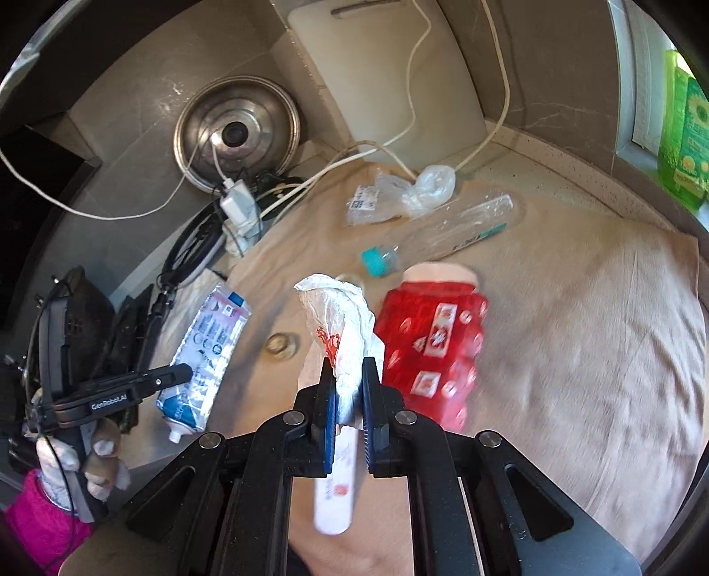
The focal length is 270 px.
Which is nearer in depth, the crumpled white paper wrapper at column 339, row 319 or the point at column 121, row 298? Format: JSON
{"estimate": "crumpled white paper wrapper at column 339, row 319"}
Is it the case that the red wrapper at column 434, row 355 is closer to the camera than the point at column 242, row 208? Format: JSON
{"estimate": true}
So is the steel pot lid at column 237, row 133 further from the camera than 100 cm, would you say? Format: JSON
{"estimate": false}
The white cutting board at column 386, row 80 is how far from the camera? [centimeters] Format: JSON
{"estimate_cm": 33.1}
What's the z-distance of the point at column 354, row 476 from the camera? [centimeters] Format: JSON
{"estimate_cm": 18.6}
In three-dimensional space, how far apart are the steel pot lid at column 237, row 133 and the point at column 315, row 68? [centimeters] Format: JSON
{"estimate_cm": 26.1}
